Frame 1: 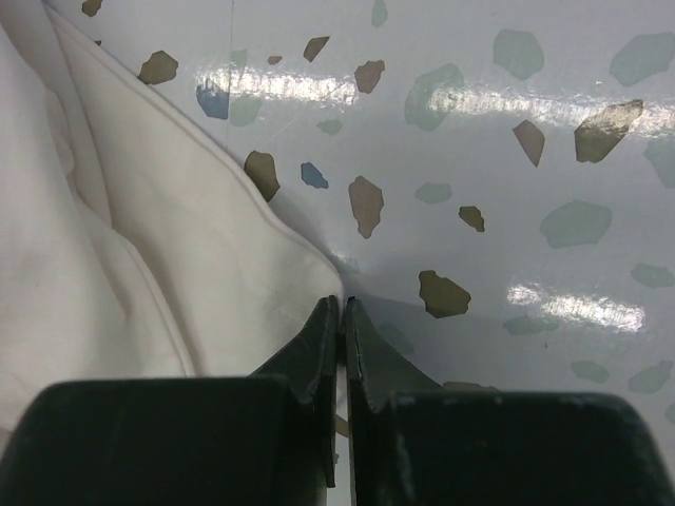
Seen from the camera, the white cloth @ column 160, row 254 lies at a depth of 17 cm.
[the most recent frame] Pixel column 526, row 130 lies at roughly 12 cm from the camera.
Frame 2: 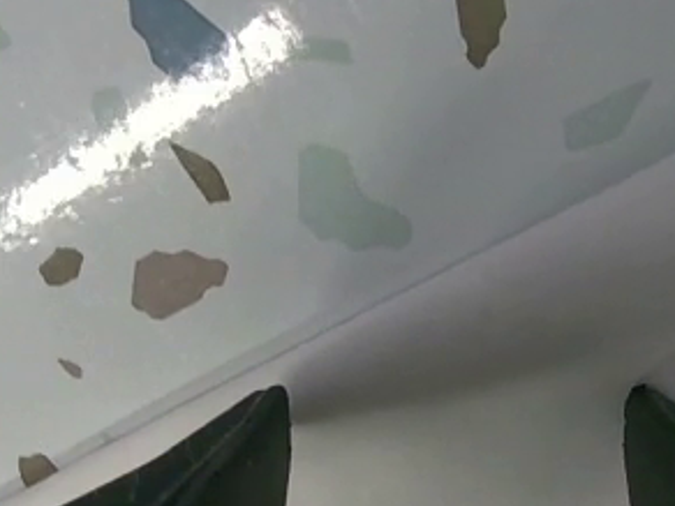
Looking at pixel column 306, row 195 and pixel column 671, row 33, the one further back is pixel column 306, row 195.
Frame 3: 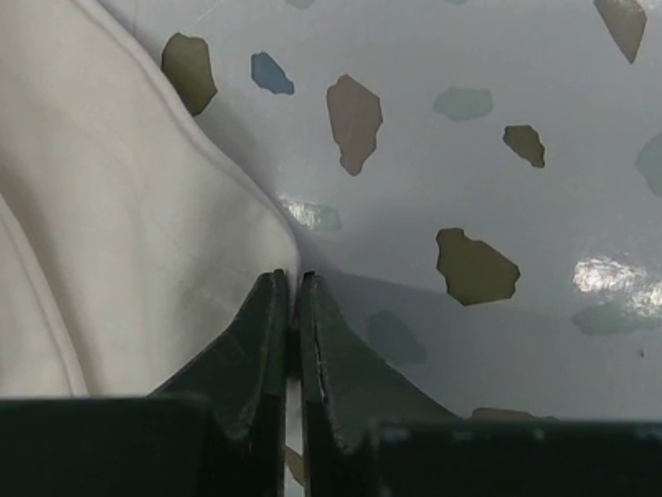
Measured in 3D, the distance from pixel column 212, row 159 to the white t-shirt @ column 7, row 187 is 6 cm.
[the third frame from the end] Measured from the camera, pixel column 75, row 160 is 16 cm away.
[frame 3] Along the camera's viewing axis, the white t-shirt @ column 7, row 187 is 16 cm out.
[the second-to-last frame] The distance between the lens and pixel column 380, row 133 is 14 cm.
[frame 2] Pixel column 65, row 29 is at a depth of 16 cm.
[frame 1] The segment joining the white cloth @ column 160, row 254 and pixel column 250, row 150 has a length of 6 cm.
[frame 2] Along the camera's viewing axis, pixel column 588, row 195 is 14 cm out.
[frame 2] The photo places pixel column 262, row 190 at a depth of 15 cm.
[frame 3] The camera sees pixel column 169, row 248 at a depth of 15 cm.
